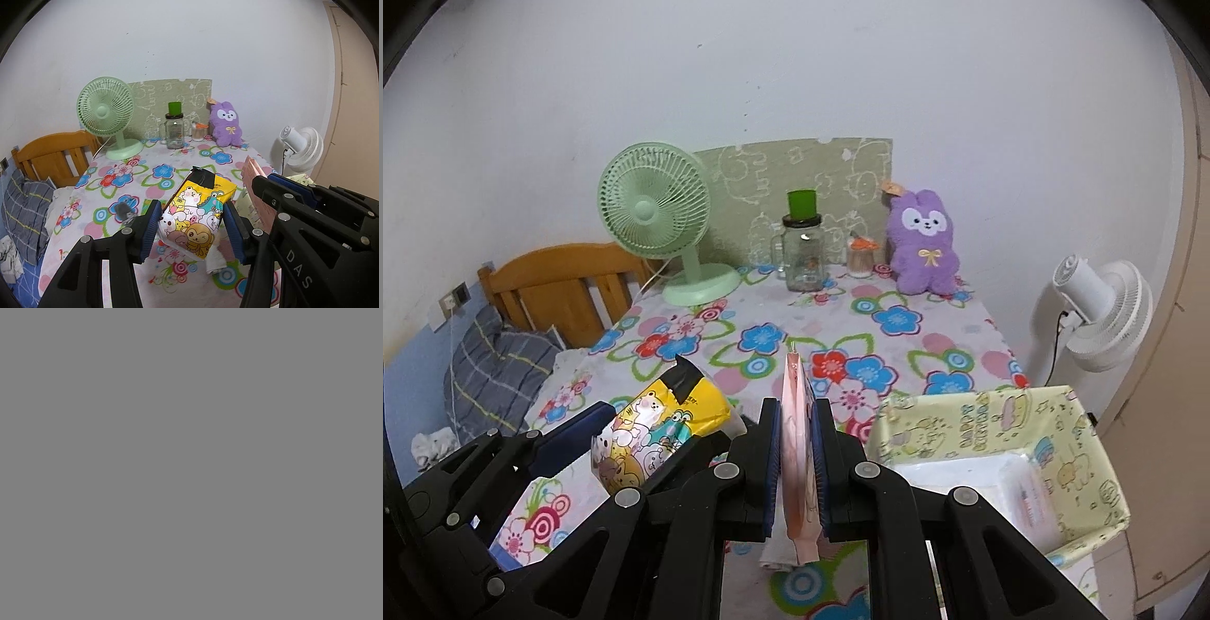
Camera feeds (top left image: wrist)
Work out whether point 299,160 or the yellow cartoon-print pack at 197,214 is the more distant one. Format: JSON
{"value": "point 299,160"}
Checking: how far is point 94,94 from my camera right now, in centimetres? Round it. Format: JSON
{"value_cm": 35}
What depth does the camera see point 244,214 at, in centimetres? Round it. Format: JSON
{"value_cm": 24}
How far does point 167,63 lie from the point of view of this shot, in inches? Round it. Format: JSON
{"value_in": 21}
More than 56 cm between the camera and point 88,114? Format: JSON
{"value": false}
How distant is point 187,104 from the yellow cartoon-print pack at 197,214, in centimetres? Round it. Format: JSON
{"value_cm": 63}
